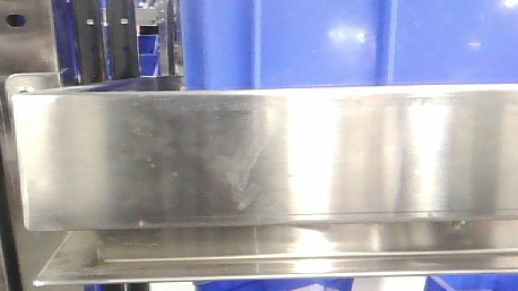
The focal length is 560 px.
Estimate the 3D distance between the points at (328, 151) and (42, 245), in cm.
25.1
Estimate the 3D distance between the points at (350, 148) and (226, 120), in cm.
6.4
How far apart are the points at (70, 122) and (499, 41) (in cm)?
22.3
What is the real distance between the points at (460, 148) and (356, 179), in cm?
5.5
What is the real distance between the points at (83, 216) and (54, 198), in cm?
1.7
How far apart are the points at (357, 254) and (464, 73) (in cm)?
11.2
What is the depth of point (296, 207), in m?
0.289
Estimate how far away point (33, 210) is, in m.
0.284
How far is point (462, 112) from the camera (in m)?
0.279
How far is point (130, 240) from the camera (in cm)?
32.3
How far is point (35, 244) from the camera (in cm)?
43.7
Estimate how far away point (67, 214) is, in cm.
28.5
